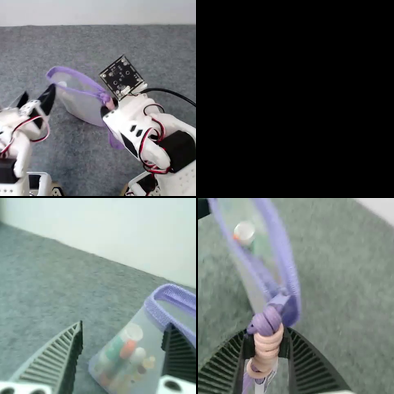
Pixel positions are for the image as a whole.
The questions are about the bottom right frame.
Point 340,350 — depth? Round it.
0.34 meters
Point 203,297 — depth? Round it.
0.32 meters
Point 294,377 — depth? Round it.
0.09 meters
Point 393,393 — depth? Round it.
0.33 meters
